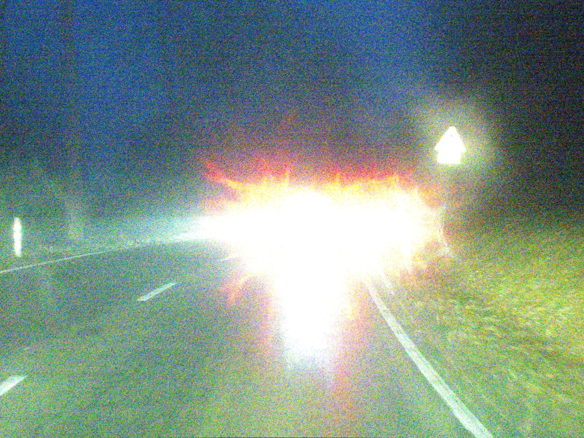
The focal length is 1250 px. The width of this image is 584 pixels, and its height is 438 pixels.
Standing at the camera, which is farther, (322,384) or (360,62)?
(360,62)

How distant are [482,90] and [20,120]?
1608 cm

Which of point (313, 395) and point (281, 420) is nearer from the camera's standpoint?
point (281, 420)

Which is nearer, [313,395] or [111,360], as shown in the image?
[313,395]

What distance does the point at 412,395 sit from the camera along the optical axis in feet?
32.6

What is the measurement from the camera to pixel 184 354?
12056 millimetres

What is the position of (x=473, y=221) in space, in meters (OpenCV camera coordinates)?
(5.00, 0.07, 34.51)

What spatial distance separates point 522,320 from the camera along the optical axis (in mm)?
14147

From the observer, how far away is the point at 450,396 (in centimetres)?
991

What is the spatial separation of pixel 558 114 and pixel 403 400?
2524 centimetres

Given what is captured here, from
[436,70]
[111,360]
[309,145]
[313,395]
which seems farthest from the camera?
[436,70]

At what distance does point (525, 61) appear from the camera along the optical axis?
34.2 metres

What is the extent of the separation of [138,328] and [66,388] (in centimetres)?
415

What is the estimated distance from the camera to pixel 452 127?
3455 centimetres

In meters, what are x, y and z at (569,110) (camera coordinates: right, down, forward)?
(7.51, -2.93, 34.00)

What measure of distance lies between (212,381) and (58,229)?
18.1 metres

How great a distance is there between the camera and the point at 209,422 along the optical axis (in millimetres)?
8501

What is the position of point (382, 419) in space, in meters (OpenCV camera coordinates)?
(0.64, 1.41, 8.82)

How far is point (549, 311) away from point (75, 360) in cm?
522

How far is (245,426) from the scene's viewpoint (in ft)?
27.5

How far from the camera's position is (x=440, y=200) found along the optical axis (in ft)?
114

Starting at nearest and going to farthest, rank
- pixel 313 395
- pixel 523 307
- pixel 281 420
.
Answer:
pixel 281 420, pixel 313 395, pixel 523 307

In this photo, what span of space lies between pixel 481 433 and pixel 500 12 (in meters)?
26.9
